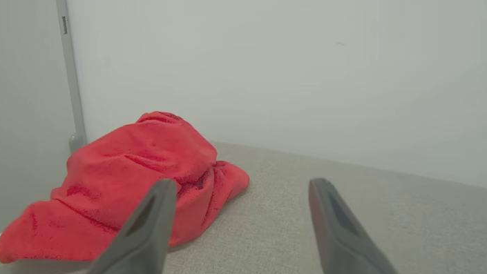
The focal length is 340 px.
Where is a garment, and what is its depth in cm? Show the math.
Pixel: (125, 197)
Opposite edges: (4, 263), (216, 152)
Size in the image = sqrt((216 - 4)^2 + (263 - 152)^2) = 239 px
Physical size ≈ 21.2 cm
Depth = focal length * physical size / size in the image = 340 * 21.2 / 239 = 30.2 cm
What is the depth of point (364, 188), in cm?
44.3
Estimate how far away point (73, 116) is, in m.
0.85
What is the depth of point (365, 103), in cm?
64.9
